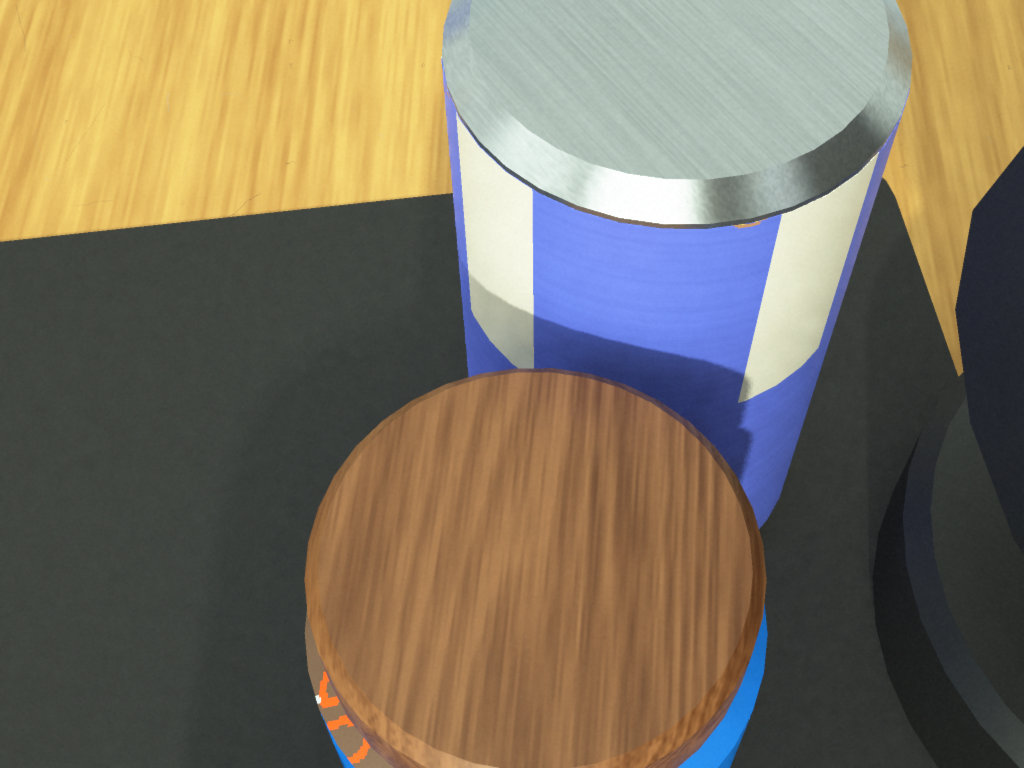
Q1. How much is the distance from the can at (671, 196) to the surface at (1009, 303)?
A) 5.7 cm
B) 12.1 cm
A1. A

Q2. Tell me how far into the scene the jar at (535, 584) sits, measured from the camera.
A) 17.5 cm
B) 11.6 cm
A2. A

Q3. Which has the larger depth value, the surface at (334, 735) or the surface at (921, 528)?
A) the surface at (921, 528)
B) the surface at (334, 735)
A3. A

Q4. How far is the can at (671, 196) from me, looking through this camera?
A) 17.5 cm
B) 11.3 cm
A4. A

